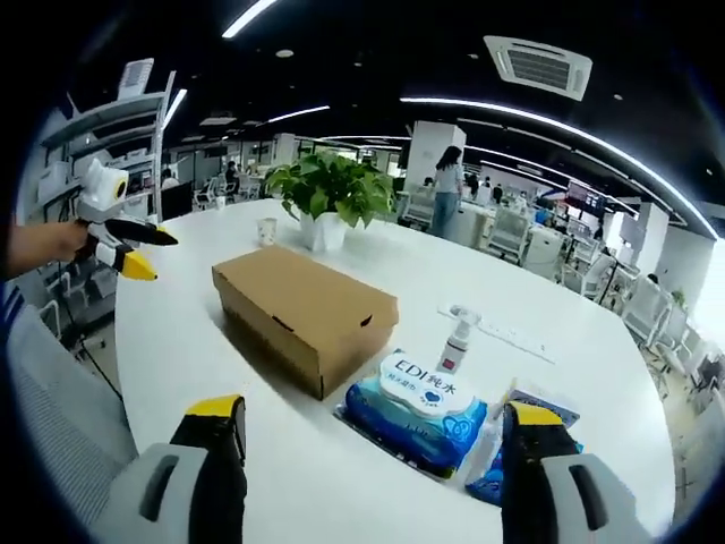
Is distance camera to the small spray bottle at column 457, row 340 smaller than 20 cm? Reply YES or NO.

NO

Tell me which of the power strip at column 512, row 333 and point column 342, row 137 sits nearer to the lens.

the power strip at column 512, row 333

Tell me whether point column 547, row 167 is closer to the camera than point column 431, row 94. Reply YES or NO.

NO

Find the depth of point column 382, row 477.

19.2 cm

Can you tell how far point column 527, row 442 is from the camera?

6.2 cm

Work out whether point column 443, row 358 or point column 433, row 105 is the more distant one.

point column 433, row 105

